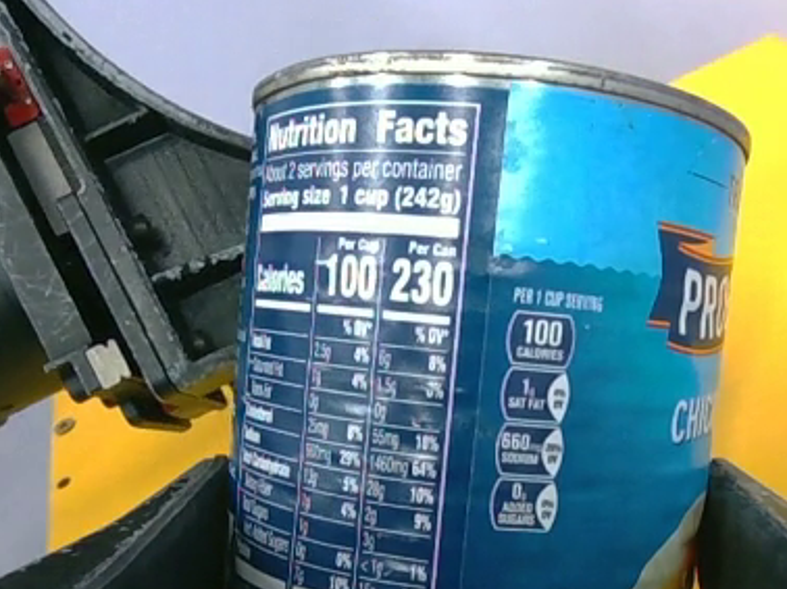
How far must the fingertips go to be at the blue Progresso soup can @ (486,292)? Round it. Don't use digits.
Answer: six centimetres
